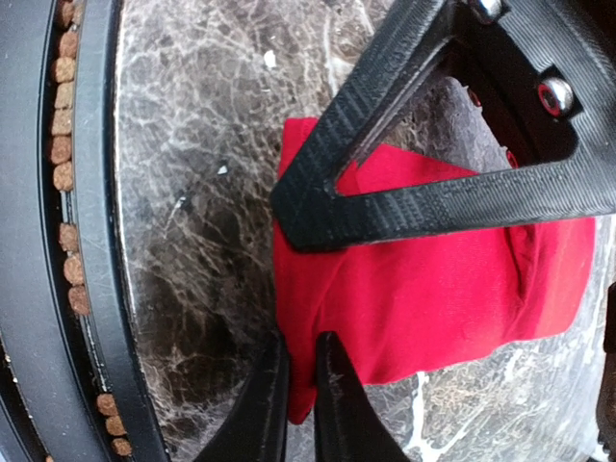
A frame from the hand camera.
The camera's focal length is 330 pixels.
Prompt: Let me know whether pixel column 345, row 297 is farther from the camera than 6.3 inches.
[a] No [b] Yes
Response: a

Prompt: Let me know whether pixel column 394, row 435 is farther from the camera than 7.7 inches.
[a] Yes [b] No
Response: b

Prompt: Let me know whether pixel column 304, row 273 is farther from the camera than 8 inches.
[a] Yes [b] No
Response: b

Prompt: Let me know whether pixel column 138, row 25 is farther from the camera than 2 inches.
[a] No [b] Yes
Response: b

Prompt: Let me know whether pixel column 287, row 111 is farther from the camera than 6 inches.
[a] Yes [b] No
Response: b

Prompt: Let me know whether pixel column 56, row 208 is farther from the camera than 6 inches.
[a] Yes [b] No
Response: b

Prompt: Checking: how far is pixel column 161, row 166 from my camera right now?
[a] 5 inches [b] 3 inches
Response: b

